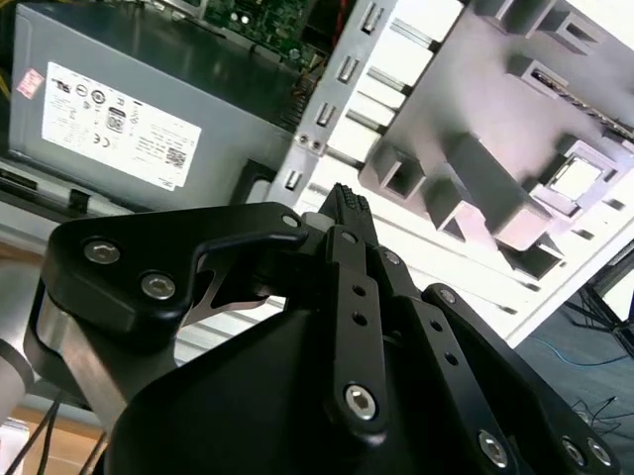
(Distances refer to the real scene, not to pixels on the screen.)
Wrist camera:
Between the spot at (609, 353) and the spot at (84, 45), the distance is 215 cm.
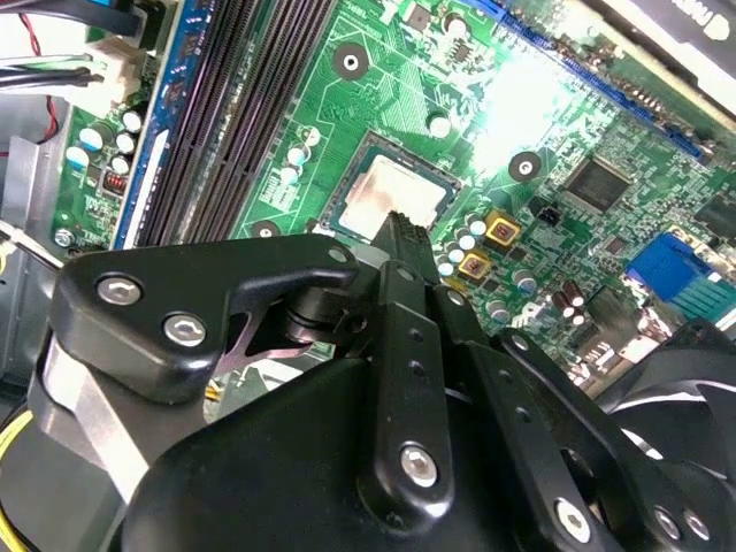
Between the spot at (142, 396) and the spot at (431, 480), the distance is 4 cm.
